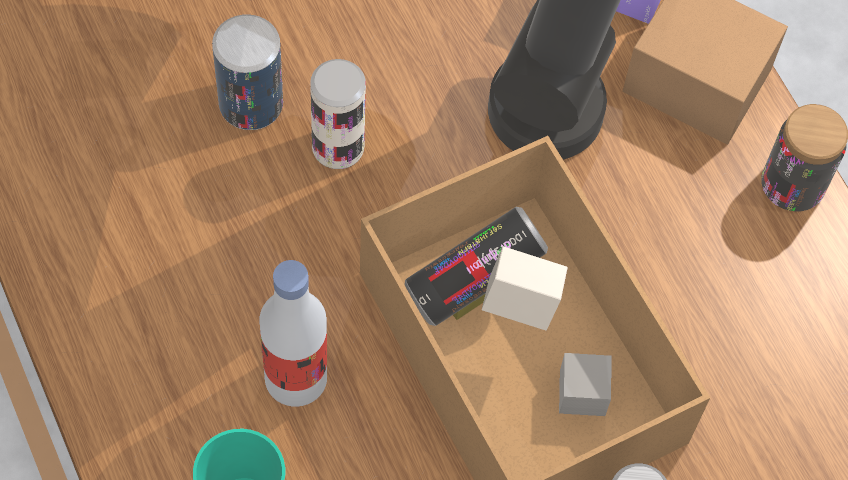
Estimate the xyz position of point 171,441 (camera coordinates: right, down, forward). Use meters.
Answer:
(-0.238, 0.190, 1.826)

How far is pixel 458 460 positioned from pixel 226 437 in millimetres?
231

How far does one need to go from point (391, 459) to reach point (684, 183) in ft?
1.38

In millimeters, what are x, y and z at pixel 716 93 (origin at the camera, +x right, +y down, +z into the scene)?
(291, -146, 1924)

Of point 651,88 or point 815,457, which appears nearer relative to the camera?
point 815,457

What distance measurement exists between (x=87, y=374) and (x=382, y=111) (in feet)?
1.33

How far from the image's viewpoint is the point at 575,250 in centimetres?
190.1

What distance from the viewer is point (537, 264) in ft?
5.83

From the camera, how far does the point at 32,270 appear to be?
6.226ft

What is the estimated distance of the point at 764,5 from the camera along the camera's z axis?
3032 millimetres

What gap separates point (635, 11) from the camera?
6.697 feet

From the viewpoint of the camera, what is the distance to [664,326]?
1.77 m

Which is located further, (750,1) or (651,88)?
(750,1)

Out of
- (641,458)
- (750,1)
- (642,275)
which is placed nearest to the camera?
(641,458)

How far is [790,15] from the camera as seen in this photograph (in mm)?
3025

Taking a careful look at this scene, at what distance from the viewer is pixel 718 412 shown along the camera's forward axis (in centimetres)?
186.1

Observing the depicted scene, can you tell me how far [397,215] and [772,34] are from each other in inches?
17.18
